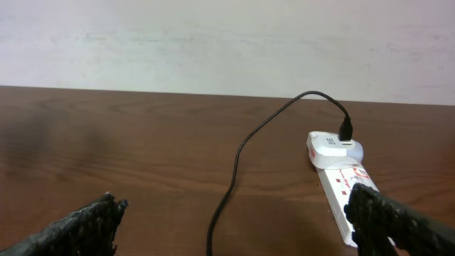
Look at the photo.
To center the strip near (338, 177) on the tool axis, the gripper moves 15.3 centimetres right and 12.2 centimetres down.
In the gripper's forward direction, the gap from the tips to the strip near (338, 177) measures 18.7 centimetres.
